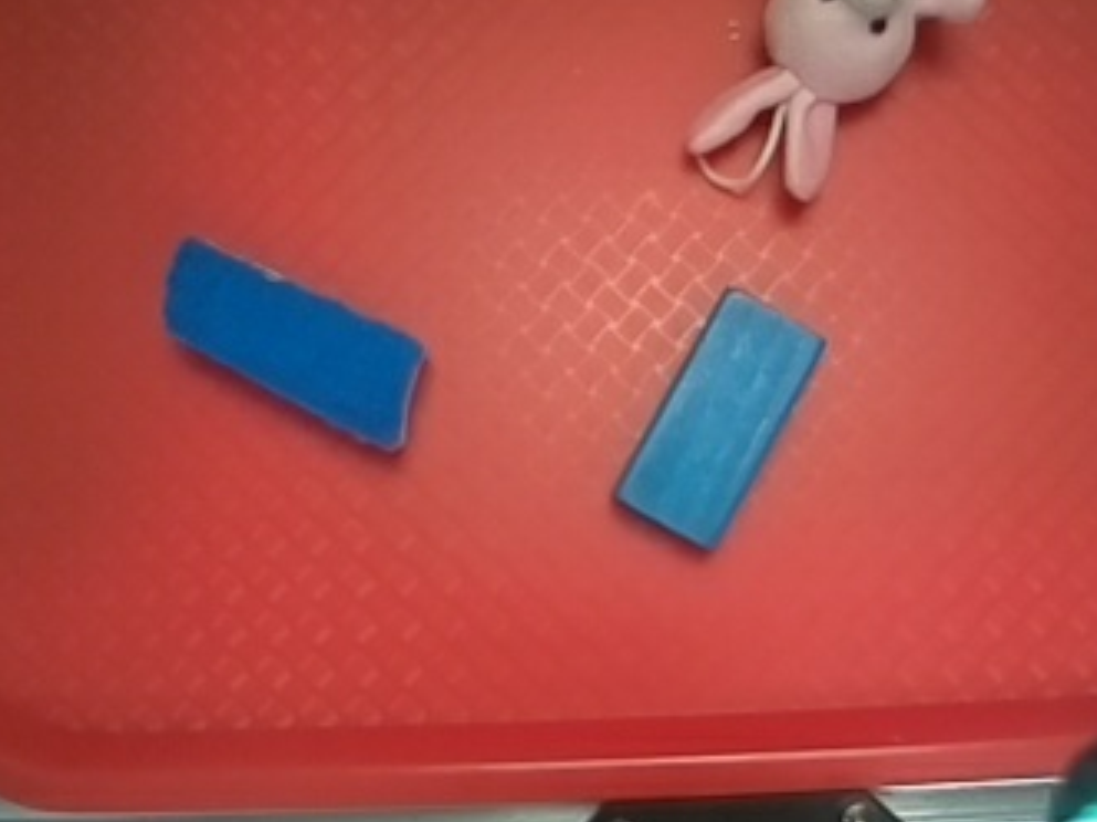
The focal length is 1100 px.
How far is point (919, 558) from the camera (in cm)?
28.4
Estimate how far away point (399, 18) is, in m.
0.291
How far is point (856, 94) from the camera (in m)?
0.281
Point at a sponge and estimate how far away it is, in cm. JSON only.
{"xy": [296, 343], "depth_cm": 27.7}
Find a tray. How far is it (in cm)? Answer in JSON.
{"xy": [647, 734], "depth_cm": 27.5}
